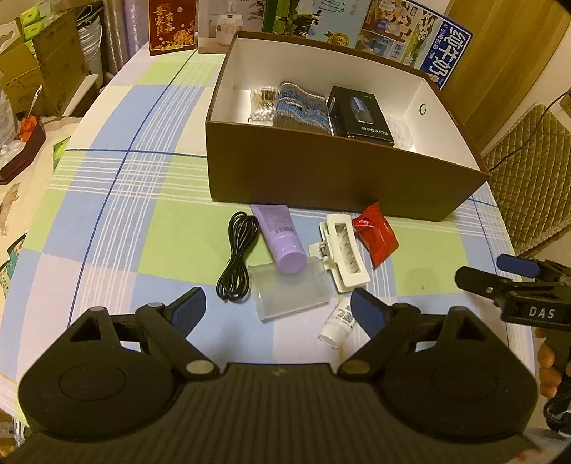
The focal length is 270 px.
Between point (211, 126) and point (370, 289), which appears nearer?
point (211, 126)

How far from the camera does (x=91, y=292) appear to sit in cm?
22.8

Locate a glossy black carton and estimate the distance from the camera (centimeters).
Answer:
(360, 116), 36.9 centimeters

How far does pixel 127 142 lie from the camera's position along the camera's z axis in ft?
1.097

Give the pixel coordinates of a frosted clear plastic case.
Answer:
[287,291]

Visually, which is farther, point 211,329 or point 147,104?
point 147,104

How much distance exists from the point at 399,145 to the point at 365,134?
3.63 inches

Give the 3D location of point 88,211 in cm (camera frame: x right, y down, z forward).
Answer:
(-24.0, -1.8, 27.2)

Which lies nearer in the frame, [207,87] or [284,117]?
[284,117]

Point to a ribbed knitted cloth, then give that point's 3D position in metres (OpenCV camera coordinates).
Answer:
(302,109), at (0.035, -0.176, 0.374)

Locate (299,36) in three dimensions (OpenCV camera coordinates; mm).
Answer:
(44, -399, 457)

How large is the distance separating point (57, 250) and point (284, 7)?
56.2 cm

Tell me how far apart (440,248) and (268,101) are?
0.340 meters

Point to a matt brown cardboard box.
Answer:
(343, 175)

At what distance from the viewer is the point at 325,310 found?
0.266 meters

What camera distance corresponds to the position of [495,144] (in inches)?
28.46

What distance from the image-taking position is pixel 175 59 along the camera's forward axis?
0.459m

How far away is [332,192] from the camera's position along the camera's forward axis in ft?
0.968

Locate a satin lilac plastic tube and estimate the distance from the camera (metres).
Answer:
(282, 237), 0.247 metres

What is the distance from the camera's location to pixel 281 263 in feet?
0.767

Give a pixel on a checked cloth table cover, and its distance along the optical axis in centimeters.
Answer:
(118, 200), 28.8 centimeters

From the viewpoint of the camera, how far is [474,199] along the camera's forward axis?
1.315 feet

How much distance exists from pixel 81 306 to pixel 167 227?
13.7 centimetres
